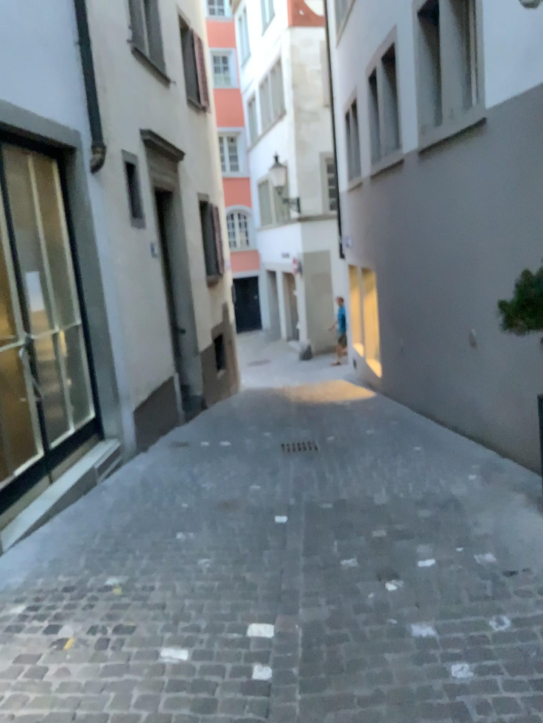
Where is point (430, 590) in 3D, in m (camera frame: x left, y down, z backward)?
(-0.73, 1.09, -2.80)

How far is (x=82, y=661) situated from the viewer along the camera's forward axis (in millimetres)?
2398

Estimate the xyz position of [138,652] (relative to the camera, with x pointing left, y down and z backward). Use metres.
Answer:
(0.53, 1.20, -2.44)

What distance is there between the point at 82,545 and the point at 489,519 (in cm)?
243

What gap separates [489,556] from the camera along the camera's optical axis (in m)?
3.09

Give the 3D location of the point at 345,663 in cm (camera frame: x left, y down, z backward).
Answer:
(-28, 117, -229)

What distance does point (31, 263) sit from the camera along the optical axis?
179 inches

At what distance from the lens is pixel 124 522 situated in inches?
158

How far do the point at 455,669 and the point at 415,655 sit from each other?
0.16 m

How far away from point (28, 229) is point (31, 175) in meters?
0.44

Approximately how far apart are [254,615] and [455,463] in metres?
2.71

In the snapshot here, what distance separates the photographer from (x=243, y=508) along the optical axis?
423 centimetres

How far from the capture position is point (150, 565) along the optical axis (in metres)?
3.32

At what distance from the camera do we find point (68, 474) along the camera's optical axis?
4.85 meters

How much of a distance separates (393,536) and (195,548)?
1.14 m

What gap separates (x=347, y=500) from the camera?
4293 millimetres

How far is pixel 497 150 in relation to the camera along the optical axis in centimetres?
456

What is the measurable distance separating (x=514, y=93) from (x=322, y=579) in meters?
3.55
